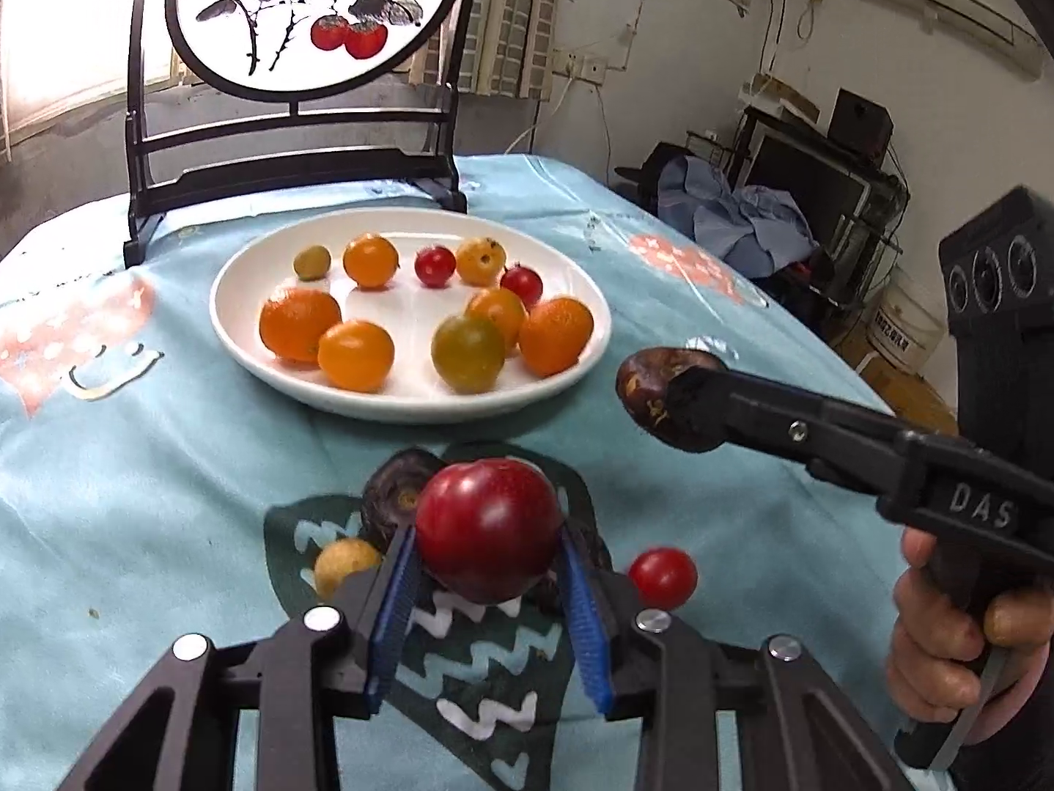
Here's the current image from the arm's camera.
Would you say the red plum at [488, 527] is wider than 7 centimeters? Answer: no
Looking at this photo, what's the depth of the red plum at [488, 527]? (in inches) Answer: 4.1 inches
